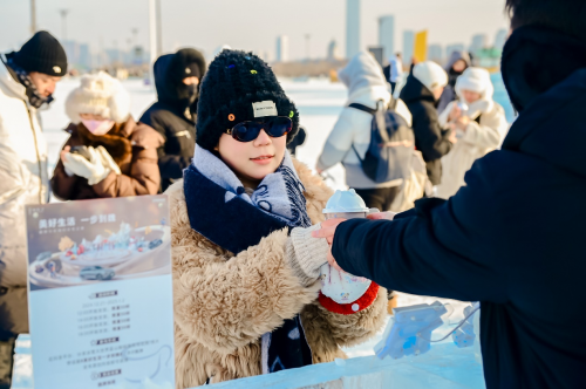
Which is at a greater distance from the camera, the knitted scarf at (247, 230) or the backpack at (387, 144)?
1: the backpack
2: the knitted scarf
1
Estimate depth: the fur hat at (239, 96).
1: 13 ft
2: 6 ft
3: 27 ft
2
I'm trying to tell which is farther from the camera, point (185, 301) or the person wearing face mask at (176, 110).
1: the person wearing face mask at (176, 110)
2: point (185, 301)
1
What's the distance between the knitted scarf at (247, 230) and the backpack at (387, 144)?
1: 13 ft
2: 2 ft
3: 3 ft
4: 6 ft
4
